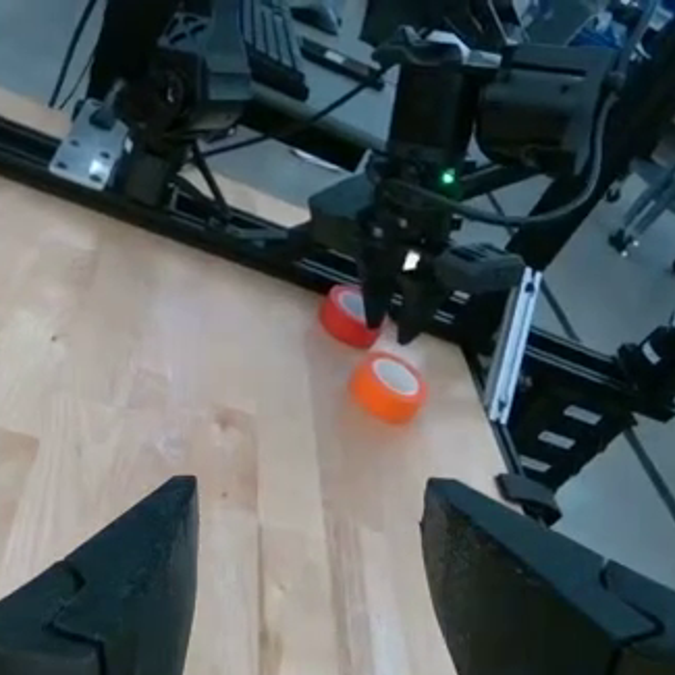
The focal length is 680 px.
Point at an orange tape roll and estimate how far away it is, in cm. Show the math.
Position in the image: (389, 387)
Edges: (357, 366), (419, 408)
Size in the image = sqrt((419 - 357)^2 + (408 - 366)^2) = 75 px
True size: about 6.1 cm
Distance from the camera = focal length * true size / size in the image = 680 * 6.1 / 75 = 55.3 cm
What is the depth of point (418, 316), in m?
0.52
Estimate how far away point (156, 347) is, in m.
0.50
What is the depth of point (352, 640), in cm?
38.3
